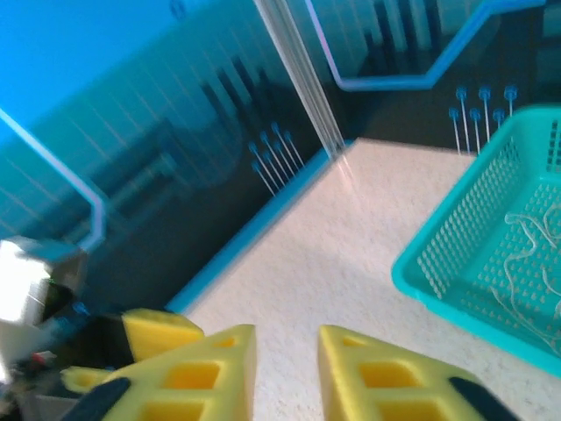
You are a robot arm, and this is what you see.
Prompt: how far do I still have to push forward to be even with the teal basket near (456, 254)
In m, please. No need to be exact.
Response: 0.31 m

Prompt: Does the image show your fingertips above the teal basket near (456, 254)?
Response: no

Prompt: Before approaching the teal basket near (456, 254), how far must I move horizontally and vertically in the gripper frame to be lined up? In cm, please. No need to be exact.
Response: 23 cm to the right, 18 cm down

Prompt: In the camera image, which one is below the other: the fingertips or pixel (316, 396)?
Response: pixel (316, 396)

